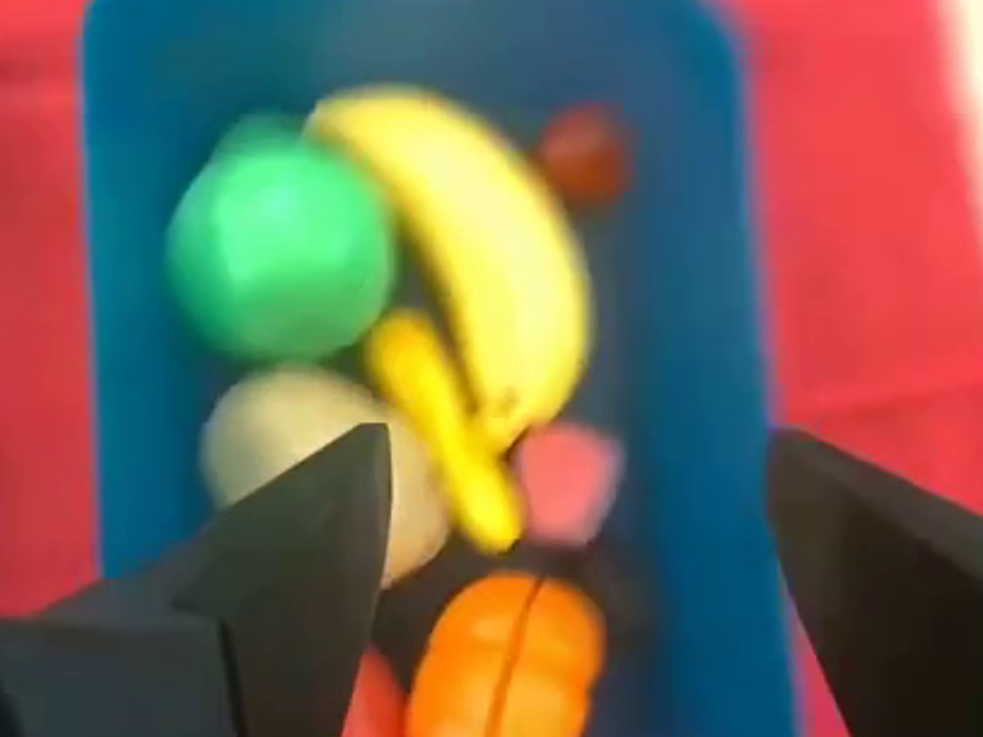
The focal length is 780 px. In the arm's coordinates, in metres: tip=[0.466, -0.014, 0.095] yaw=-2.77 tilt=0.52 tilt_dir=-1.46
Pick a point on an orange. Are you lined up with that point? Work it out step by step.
Orange: pixel (505, 680)
Going straight down, the gripper lands at: (499, 474)
Offset right in the image ≈ -0.002 m
Offset up in the image ≈ -0.042 m
Image right, in the arm's axes = (cos(yaw), sin(yaw)) = (cos(-2.77), sin(-2.77)) = (-0.932, -0.363)
Image up, in the arm's axes = (-sin(yaw), cos(yaw)) = (0.363, -0.932)
Move = offset right * image right + offset up * image up = -0.002 * (-0.932, -0.363) + (-0.042) * (0.363, -0.932) = (-0.013, 0.040) m
Goal = tip + move = (0.466, -0.014) + (-0.013, 0.040) = (0.453, 0.026) m
Length of the move = sqrt((-0.013)^2 + 0.040^2) = 0.042 m
Lined up (within 0.02 m)? 0.042 >= 0.02, so no
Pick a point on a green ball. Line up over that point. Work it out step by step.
Green ball: pixel (278, 247)
Going straight down, the gripper lands at: (499, 474)
Offset right in the image ≈ -0.050 m
Offset up in the image ≈ 0.045 m
Image right, in the arm's axes = (cos(yaw), sin(yaw)) = (cos(-2.77), sin(-2.77)) = (-0.932, -0.363)
Image up, in the arm's axes = (-sin(yaw), cos(yaw)) = (0.363, -0.932)
Move = offset right * image right + offset up * image up = -0.050 * (-0.932, -0.363) + 0.045 * (0.363, -0.932) = (0.063, -0.024) m
Goal = tip + move = (0.466, -0.014) + (0.063, -0.024) = (0.529, -0.038) m
Length of the move = sqrt(0.063^2 + (-0.024)^2) = 0.067 m
Already lined up (within 0.02 m)? 0.067 >= 0.02, so no
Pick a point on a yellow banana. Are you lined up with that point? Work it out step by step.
Yellow banana: pixel (469, 276)
Going straight down, the gripper lands at: (499, 474)
Offset right in the image ≈ -0.009 m
Offset up in the image ≈ 0.045 m
Image right, in the arm's axes = (cos(yaw), sin(yaw)) = (cos(-2.77), sin(-2.77)) = (-0.932, -0.363)
Image up, in the arm's axes = (-sin(yaw), cos(yaw)) = (0.363, -0.932)
Move = offset right * image right + offset up * image up = -0.009 * (-0.932, -0.363) + 0.045 * (0.363, -0.932) = (0.025, -0.039) m
Goal = tip + move = (0.466, -0.014) + (0.025, -0.039) = (0.491, -0.053) m
Length of the move = sqrt(0.025^2 + (-0.039)^2) = 0.046 m
Lined up (within 0.02 m)? 0.046 >= 0.02, so no
